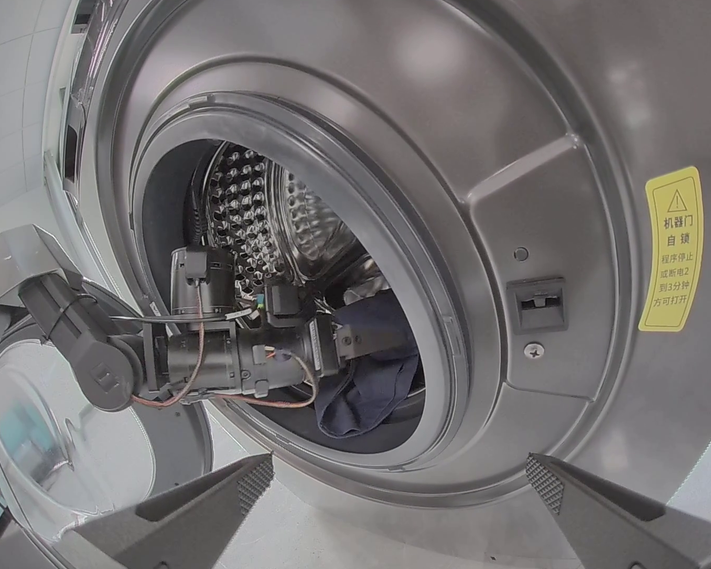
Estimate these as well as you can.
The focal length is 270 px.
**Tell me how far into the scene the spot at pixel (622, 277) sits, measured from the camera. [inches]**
2.5

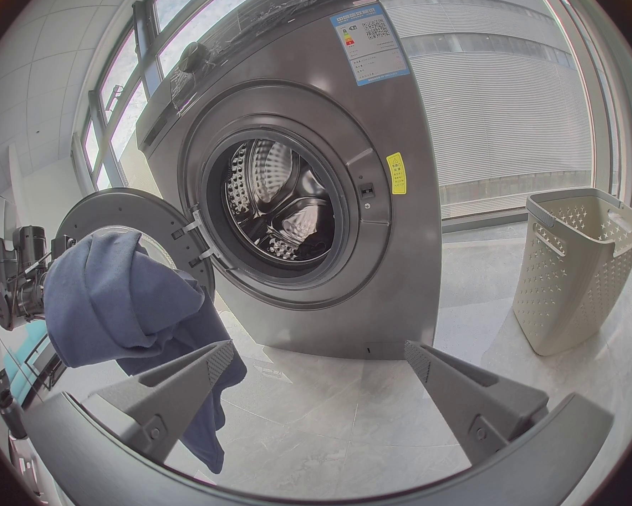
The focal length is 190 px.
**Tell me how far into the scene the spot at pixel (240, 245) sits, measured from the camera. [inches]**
18.0

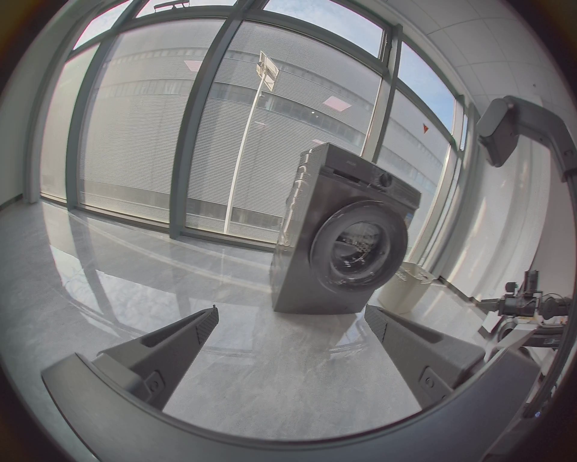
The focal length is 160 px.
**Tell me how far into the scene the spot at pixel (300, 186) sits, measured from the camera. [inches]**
28.5

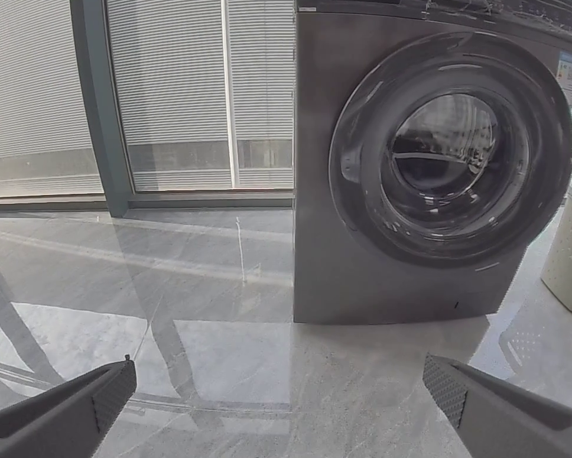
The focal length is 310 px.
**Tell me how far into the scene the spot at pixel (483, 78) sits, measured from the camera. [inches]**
18.2

